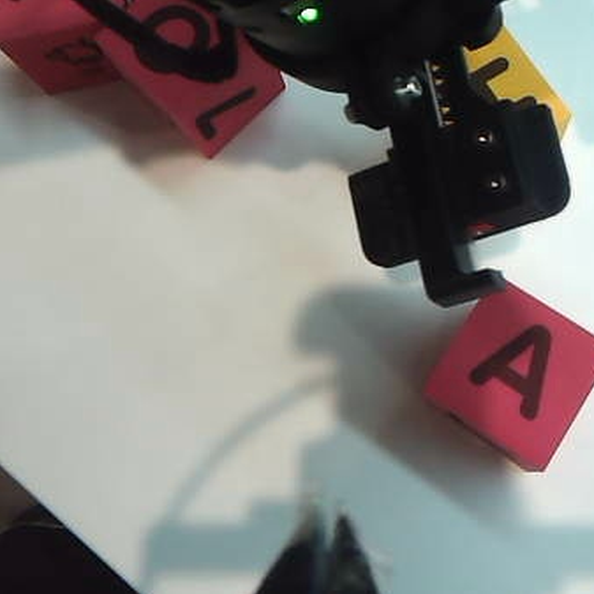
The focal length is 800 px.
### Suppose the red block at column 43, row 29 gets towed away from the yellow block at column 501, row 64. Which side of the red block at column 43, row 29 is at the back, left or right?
right

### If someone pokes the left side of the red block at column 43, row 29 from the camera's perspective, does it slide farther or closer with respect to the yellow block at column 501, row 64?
closer

